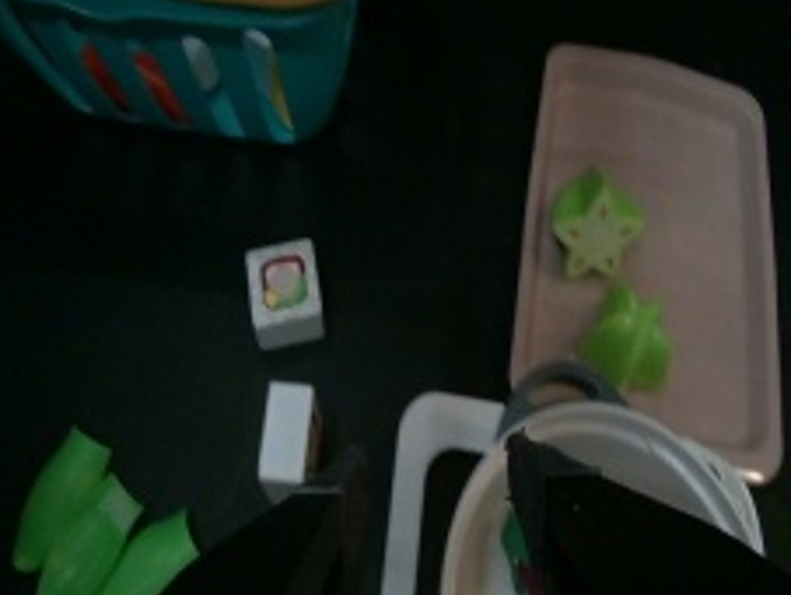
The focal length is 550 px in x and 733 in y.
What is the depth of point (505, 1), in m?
0.398
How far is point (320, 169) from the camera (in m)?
0.345
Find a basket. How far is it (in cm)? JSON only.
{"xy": [225, 29], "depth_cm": 26.2}
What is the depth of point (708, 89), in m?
0.375
